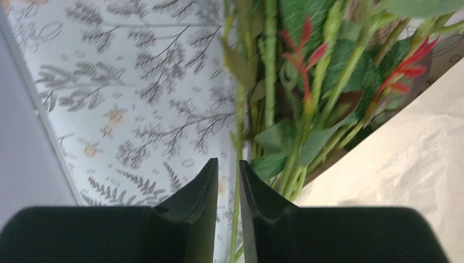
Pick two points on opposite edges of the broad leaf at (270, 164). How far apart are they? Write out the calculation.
Physical span ~ 1.4 cm
Opposite edges: (266, 155), (276, 175)
Apparent span = sqrt((276 - 266)**2 + (175 - 155)**2) = 22 px
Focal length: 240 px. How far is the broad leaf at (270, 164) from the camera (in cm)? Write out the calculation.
Distance from the camera = focal length * physical span / apparent span = 240 * 1.4 / 22 = 15.3 cm
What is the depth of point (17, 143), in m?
0.197
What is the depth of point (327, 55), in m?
0.106
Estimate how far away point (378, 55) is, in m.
0.133
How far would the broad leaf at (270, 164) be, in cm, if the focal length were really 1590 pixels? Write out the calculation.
Distance from the camera = focal length * physical span / apparent span = 1590 * 1.4 / 22 = 101.2 cm
